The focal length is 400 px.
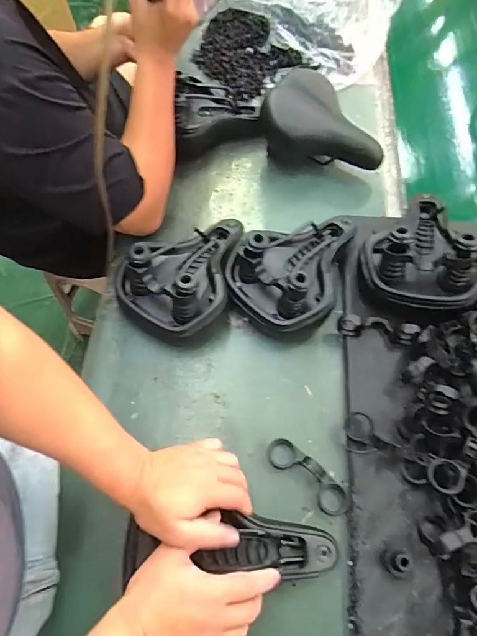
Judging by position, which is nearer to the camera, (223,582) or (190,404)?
(223,582)

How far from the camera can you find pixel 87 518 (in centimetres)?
55.8

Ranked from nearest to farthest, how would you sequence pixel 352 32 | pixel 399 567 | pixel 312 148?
pixel 399 567
pixel 312 148
pixel 352 32

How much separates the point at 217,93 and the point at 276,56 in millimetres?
277

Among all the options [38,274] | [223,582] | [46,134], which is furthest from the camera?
[38,274]

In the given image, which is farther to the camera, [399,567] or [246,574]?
[399,567]

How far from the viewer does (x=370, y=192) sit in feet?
2.57

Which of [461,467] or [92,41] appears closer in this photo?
[461,467]

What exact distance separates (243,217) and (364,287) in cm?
27.0

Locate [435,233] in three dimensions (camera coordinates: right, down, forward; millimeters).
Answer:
(317, -136, 653)

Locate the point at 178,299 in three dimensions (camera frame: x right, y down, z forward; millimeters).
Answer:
(-86, -26, 581)

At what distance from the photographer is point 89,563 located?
1.764 ft

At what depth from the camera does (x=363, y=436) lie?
1.830ft

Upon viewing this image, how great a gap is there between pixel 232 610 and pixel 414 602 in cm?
24.1

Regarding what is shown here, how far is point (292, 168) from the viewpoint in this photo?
852 mm

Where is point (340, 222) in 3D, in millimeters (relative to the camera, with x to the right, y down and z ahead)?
(172, -161, 683)

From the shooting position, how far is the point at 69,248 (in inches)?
31.08

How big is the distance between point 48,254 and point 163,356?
37.4 cm

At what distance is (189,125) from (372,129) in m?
0.40

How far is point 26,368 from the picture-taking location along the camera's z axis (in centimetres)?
32.7

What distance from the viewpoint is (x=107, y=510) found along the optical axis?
566 mm

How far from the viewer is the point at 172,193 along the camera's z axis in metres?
0.80

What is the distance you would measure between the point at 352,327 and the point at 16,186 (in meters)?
0.54
